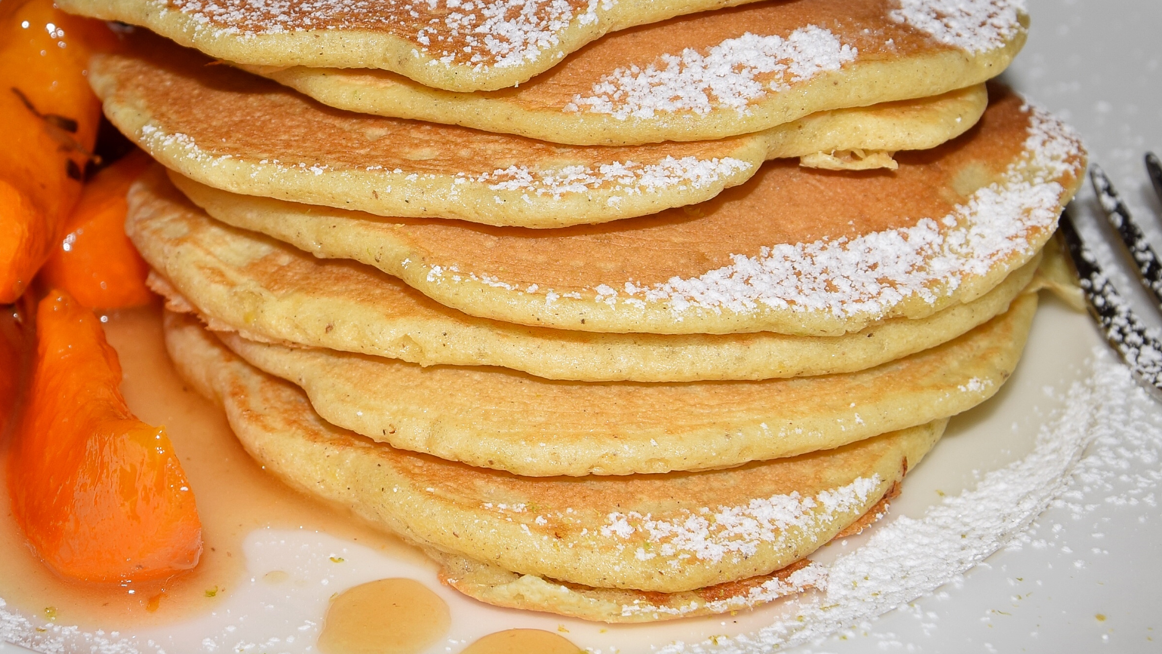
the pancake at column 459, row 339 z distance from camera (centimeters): 28.0
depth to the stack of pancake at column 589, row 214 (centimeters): 27.1
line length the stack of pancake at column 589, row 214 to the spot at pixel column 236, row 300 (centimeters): 4.4
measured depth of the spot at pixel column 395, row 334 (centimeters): 28.2
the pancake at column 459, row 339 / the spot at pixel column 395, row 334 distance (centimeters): 0.7
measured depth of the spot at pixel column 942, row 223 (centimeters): 29.2
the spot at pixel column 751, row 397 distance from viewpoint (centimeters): 28.4
